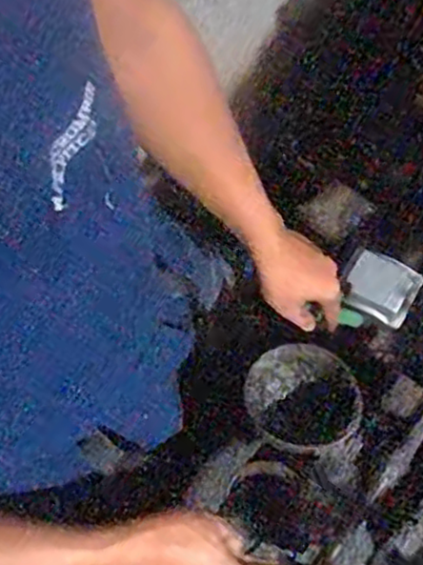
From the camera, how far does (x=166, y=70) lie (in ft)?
1.520

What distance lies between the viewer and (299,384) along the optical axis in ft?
2.512

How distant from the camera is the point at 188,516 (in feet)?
1.784

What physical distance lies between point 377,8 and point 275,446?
33.58 inches

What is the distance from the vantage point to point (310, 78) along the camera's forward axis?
1.103 metres

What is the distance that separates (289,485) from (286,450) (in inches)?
1.48

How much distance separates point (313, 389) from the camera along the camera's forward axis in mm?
759

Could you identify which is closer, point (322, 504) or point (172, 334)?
point (172, 334)

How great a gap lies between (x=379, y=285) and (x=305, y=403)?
16.4cm

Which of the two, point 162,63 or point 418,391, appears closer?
point 162,63

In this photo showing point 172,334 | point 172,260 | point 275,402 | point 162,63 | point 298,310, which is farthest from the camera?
point 275,402

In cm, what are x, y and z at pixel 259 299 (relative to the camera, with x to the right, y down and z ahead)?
(4.5, 1.6, 64.1)

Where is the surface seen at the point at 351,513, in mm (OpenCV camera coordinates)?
(141, 234, 678)

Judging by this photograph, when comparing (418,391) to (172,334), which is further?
(418,391)

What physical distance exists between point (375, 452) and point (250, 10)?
857mm

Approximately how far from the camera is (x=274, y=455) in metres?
0.723

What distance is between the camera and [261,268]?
61.0 centimetres

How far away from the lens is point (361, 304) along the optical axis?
2.592ft

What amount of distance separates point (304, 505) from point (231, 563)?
0.528 feet

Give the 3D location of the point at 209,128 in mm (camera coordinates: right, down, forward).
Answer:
(-2, -111, 502)

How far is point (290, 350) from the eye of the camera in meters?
0.784

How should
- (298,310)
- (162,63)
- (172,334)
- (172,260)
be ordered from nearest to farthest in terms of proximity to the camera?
(162,63), (172,260), (172,334), (298,310)

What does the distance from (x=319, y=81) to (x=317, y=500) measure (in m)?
0.684
